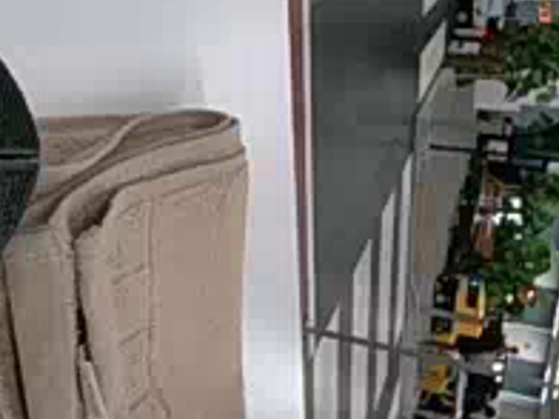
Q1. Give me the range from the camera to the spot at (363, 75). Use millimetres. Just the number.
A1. 4183

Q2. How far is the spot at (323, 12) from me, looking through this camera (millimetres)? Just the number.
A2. 3211

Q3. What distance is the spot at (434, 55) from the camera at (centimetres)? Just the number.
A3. 723.9

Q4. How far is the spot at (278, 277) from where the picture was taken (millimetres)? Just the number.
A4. 541

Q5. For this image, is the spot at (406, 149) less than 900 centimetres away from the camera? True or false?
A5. True.

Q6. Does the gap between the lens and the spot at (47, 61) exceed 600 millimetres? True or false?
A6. False.

